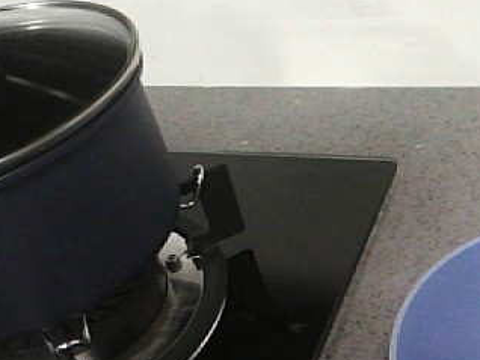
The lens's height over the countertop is 11.2 inches.
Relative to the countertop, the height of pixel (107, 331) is 1.3 inches.
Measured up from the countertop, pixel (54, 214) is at 4.7 inches.
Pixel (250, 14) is 2.1 inches above the countertop.
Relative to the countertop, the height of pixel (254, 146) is 0.0 inches.
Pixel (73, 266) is 3.6 inches above the countertop.
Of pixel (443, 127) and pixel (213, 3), pixel (443, 127) is lower.
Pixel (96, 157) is 5.1 inches above the countertop.
